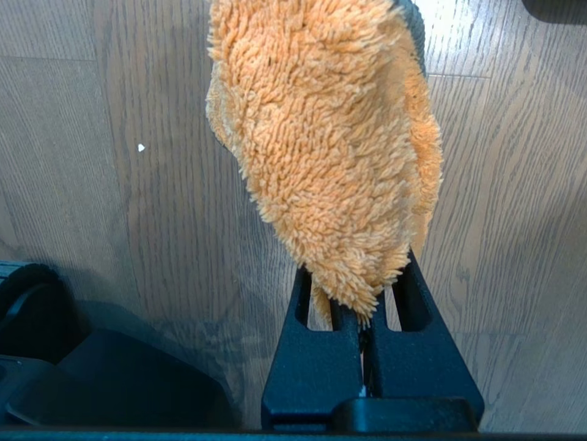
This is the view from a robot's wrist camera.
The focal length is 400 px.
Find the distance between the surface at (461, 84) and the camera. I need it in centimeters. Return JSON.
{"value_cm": 36.1}
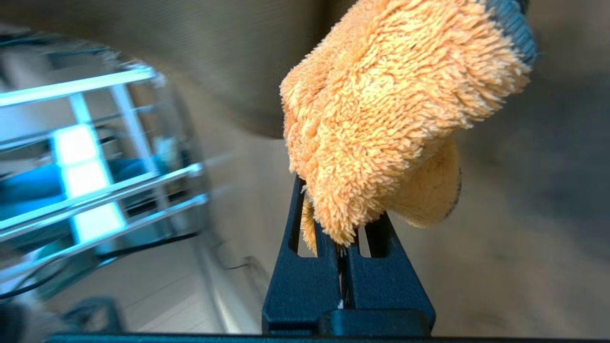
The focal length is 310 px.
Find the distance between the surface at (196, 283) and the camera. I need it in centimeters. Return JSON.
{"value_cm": 225.9}
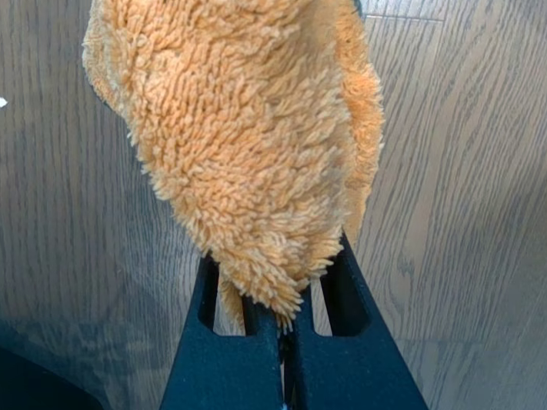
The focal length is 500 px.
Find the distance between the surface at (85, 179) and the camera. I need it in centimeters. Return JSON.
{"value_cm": 41.4}
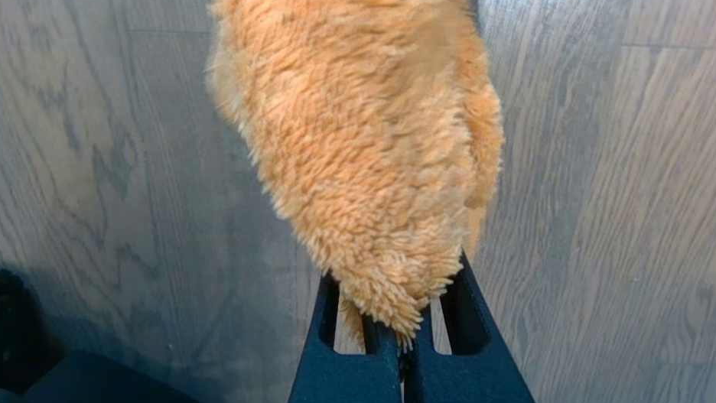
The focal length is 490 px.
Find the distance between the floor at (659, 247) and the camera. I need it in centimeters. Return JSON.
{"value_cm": 45.3}
